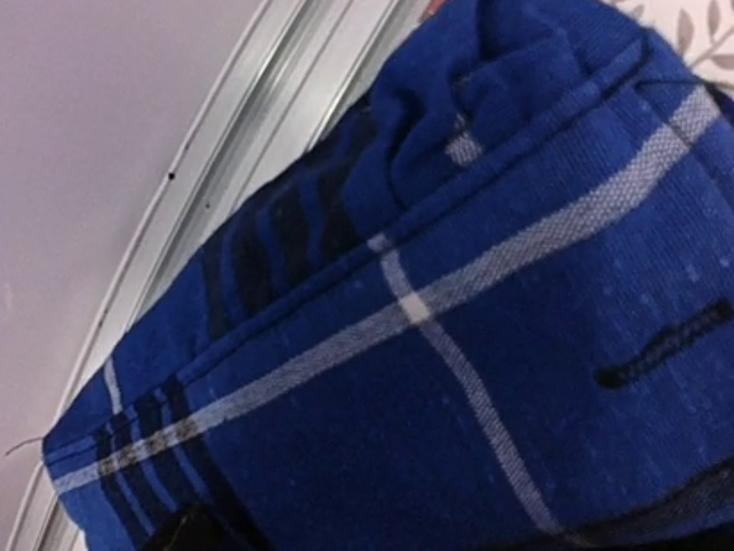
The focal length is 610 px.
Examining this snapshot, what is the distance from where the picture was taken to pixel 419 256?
0.07 m

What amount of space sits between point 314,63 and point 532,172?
115 mm

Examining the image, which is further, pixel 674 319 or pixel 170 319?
pixel 170 319

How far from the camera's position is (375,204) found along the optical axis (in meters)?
0.07

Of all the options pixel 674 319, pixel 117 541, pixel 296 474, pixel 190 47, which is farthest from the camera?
pixel 190 47

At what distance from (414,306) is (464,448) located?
0.02 m

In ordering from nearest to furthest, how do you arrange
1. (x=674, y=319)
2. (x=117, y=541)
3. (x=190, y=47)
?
1. (x=674, y=319)
2. (x=117, y=541)
3. (x=190, y=47)

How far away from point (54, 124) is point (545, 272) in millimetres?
126

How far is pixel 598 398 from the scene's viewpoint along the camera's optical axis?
0.209 ft

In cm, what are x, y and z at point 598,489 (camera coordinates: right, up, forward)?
(2.6, -2.5, 6.4)

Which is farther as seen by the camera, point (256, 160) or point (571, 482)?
point (256, 160)

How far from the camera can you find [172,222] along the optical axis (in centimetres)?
17.7

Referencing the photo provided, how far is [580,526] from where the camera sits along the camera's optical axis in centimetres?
6.6

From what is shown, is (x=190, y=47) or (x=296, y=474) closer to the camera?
(x=296, y=474)

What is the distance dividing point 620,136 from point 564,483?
0.04 meters

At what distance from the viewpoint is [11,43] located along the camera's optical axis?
11.4 cm

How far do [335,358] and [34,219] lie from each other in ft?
0.36

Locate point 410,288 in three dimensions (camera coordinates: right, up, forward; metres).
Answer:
(0.005, -0.002, 0.073)

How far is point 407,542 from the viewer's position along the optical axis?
7.6 cm

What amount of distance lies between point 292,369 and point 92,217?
10.9 centimetres

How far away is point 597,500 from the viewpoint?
2.53 inches

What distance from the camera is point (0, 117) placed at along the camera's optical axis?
0.12m

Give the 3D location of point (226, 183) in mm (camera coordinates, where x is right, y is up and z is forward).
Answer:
(-41, 26, 172)
